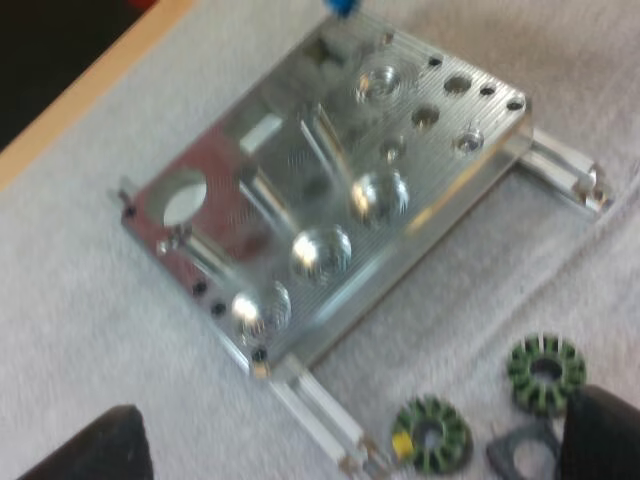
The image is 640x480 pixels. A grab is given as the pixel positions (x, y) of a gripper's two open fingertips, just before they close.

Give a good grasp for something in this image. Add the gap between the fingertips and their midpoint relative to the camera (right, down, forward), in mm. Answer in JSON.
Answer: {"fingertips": [[295, 156], [353, 123]], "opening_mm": 44, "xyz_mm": [-6, -73, 402]}

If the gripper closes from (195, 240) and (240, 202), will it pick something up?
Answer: No

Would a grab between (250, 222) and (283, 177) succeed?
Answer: Yes

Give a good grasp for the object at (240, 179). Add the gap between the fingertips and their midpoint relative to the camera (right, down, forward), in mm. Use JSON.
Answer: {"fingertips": [[243, 217], [290, 181]], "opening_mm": 39, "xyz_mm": [-43, -34, 397]}

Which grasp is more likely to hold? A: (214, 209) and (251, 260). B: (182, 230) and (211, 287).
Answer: B

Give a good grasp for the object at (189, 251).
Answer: [[182, 277], [224, 232]]

